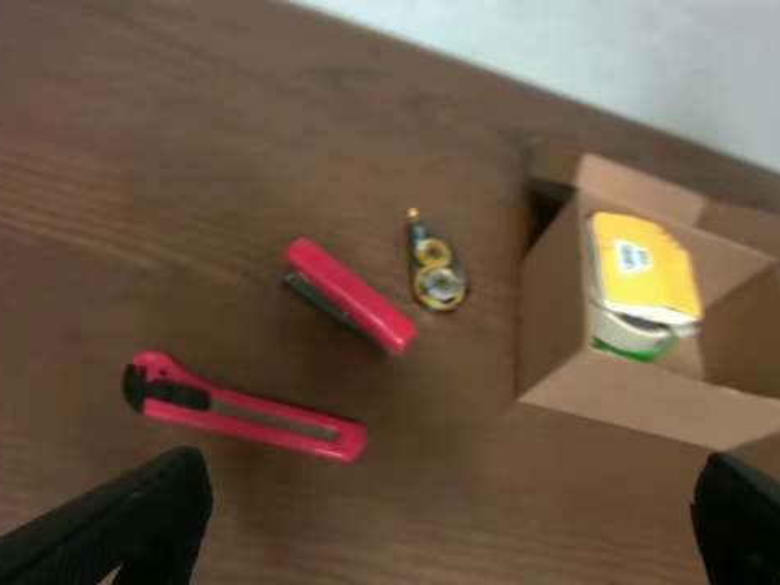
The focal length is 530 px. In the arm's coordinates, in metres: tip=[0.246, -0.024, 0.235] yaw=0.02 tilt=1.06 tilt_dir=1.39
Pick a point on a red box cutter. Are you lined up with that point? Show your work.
Red box cutter: pixel (169, 395)
Spot straight below the gripper: (295, 579)
Error right in the image: about -0.086 m
Error up in the image: about 0.090 m
Image right, in the arm's axes = (cos(yaw), sin(yaw)) = (cos(0.02), sin(0.02)) = (1.000, 0.020)
Image up, in the arm's axes = (-sin(yaw), cos(yaw)) = (-0.020, 1.000)
Move = error right * image right + error up * image up = -0.086 * (1.000, 0.020) + 0.090 * (-0.020, 1.000) = (-0.088, 0.088) m
Goal = tip + move = (0.246, -0.024) + (-0.088, 0.088) = (0.158, 0.064) m
Length of the move = sqrt((-0.088)^2 + 0.088^2) = 0.124 m
Lined up (within 0.02 m)? 0.124 >= 0.02, so no
